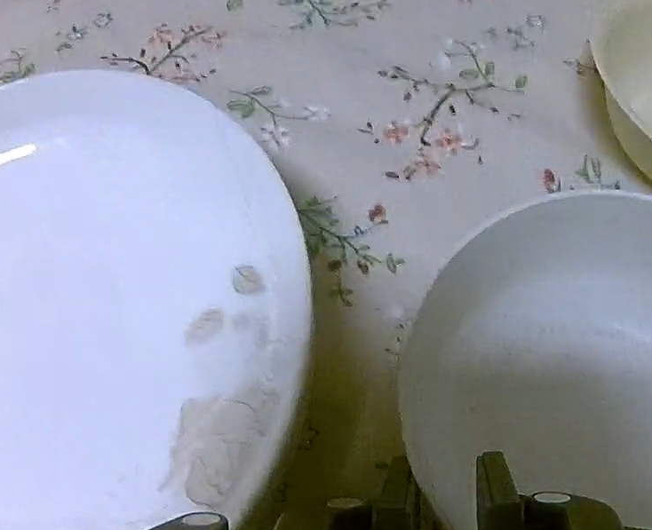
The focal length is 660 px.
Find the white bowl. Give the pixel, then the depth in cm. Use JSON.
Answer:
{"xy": [617, 356], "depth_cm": 17.0}

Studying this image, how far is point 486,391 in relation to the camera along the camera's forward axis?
168mm

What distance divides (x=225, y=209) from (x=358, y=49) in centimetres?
11.2

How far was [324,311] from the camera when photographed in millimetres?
195

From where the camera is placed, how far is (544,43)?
0.254 meters

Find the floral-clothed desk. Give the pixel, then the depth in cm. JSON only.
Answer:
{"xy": [346, 10], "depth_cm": 26.5}

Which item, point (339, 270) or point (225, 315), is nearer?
point (225, 315)

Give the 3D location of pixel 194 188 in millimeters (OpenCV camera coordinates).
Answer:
(-37, -21, 179)

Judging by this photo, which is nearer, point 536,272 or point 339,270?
point 536,272

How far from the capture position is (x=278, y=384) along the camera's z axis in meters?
0.139

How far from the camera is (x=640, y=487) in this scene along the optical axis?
0.512ft

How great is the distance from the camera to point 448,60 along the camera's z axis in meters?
0.247

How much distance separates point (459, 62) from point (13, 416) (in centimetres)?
20.0

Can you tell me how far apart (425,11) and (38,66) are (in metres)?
0.164

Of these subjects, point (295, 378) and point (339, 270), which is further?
point (339, 270)

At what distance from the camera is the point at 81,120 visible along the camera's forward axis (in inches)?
7.46

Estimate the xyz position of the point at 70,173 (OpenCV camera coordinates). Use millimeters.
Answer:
(-79, -29, 191)

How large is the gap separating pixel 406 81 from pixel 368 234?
71 mm

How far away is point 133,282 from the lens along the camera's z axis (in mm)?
180
